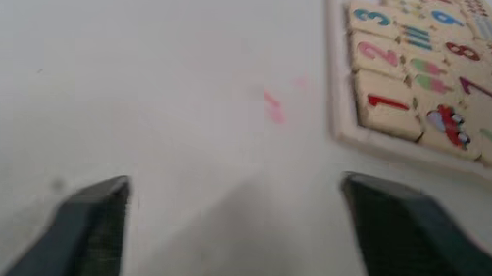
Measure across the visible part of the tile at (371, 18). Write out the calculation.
Real size ≈ 2.9 cm
Edge pixels: (348, 13), (394, 23)
Size in the image = sqrt((394 - 348)^2 + (23 - 13)^2) = 47 px
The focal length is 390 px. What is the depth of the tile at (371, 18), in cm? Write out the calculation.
Depth = focal length * real size / size in the image = 390 * 2.9 / 47 = 24.1 cm
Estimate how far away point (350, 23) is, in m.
0.216
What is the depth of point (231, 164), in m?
0.138
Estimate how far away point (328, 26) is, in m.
0.218
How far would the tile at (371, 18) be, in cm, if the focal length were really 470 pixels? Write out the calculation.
Depth = focal length * real size / size in the image = 470 * 2.9 / 47 = 29.0 cm
